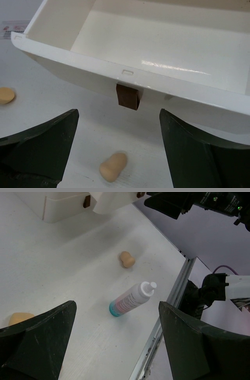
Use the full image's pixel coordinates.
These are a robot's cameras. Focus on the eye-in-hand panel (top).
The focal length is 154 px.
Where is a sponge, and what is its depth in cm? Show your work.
Pixel: (113, 166)
Opposite edges: (106, 159), (122, 171)
Span in the image = sqrt((122 - 106)^2 + (171 - 159)^2) = 20 px
Physical span: about 3.5 cm
Distance from the camera = focal length * physical span / span in the image = 154 * 3.5 / 20 = 26.9 cm
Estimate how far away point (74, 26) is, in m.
0.211
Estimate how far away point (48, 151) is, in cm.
9.4
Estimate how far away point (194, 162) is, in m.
0.076
